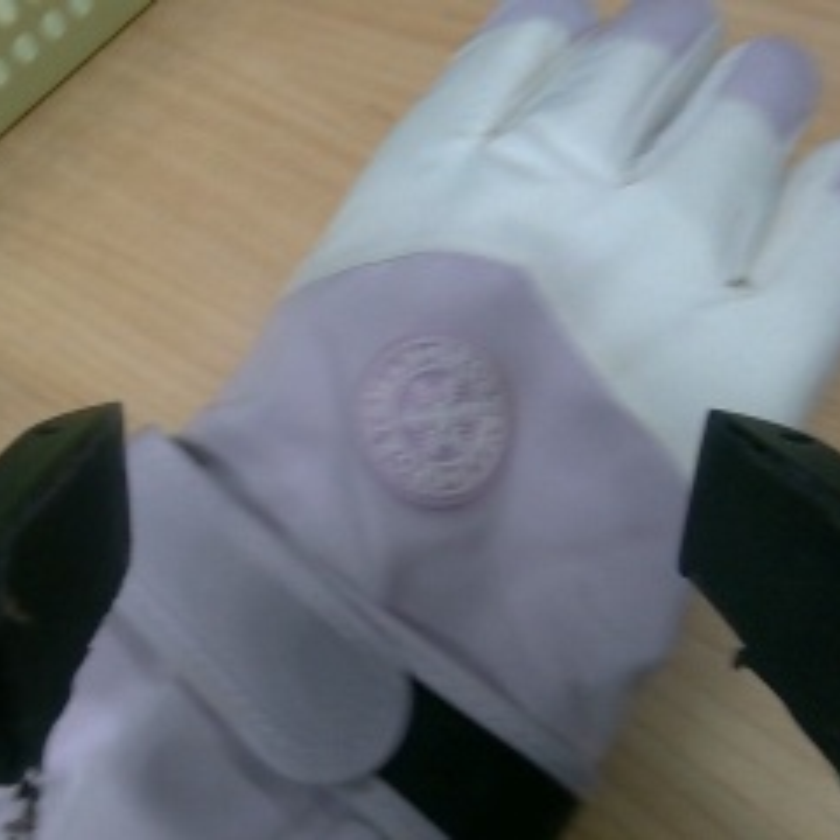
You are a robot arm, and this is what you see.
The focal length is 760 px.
real distance the glove near (390, 628) to the round emblem near (432, 397) (millimetres) = 39
grip width for the round emblem near (432, 397) (millimetres) = 26
